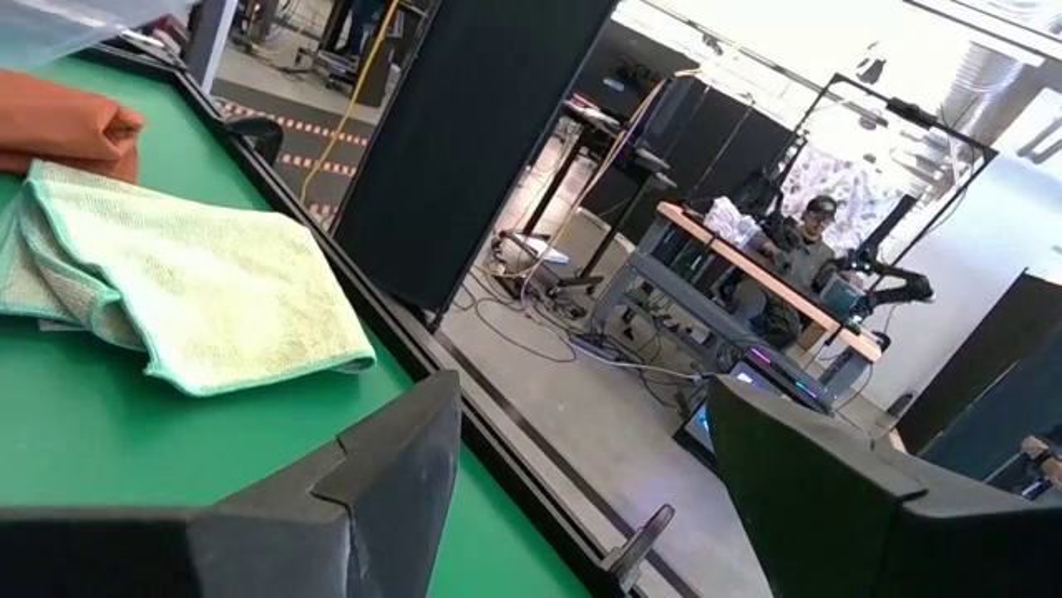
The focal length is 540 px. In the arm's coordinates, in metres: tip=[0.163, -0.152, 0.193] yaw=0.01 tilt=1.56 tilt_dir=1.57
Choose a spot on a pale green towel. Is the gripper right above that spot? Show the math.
Pale green towel: pixel (183, 284)
Going straight down, the gripper lands: below the image
Gap right in the image ≈ -0.180 m
Gap up in the image ≈ 0.229 m
Image right, in the arm's axes = (cos(yaw), sin(yaw)) = (cos(0.01), sin(0.01)) = (1.000, 0.010)
Image up, in the arm's axes = (-sin(yaw), cos(yaw)) = (-0.010, 1.000)
Move = gap right * image right + gap up * image up = -0.180 * (1.000, 0.010) + 0.229 * (-0.010, 1.000) = (-0.182, 0.227) m
New position = tip + move = (0.163, -0.152) + (-0.182, 0.227) = (-0.019, 0.075) m
Length of the move = sqrt((-0.182)^2 + 0.227^2) = 0.291 m
Lined up (within 0.02 m)? 0.291 >= 0.02, so no
